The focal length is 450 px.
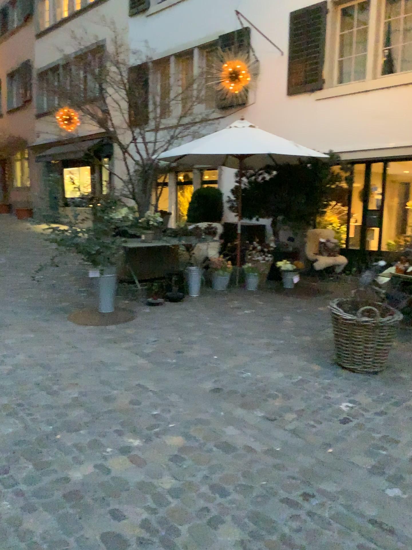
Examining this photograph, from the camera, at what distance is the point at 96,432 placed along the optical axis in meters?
2.55

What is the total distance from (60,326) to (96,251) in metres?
0.84

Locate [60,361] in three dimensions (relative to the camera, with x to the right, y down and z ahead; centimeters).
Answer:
(-114, 72, 357)

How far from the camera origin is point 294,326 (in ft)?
15.9

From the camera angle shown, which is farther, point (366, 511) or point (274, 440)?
point (274, 440)

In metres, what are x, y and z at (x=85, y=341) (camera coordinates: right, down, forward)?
(-1.07, 0.65, 4.09)

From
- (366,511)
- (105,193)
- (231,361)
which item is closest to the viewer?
(366,511)

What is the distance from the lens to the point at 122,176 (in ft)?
15.7

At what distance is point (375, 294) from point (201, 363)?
220 centimetres

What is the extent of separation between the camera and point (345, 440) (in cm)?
265

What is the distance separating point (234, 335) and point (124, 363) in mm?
1252

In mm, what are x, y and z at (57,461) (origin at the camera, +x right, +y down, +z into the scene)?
(-725, 949, 2240)

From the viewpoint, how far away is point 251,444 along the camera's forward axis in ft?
8.32

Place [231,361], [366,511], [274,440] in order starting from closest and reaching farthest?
[366,511]
[274,440]
[231,361]

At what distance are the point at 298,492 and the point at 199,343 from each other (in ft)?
7.08

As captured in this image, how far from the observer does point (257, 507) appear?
2.00 metres

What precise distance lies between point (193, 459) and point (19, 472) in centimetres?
83

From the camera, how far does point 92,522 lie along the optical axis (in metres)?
1.84

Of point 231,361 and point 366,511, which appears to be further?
point 231,361

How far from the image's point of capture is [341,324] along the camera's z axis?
12.1 ft

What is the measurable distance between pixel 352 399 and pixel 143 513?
1.84 meters

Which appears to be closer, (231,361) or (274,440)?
(274,440)

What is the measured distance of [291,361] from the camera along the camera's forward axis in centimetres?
388
